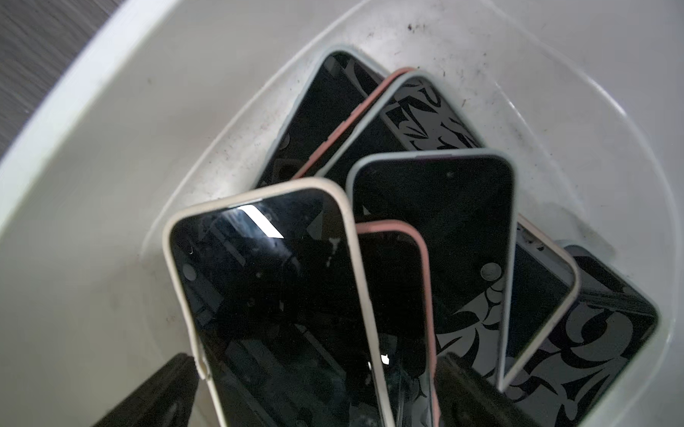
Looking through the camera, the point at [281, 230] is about 93 mm away.
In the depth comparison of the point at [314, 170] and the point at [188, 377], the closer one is the point at [188, 377].
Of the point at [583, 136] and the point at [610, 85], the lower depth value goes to the point at [610, 85].
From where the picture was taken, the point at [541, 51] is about 139 mm away.
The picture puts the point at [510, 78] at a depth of 152 mm.
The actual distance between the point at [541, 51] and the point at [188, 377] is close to 209 mm.
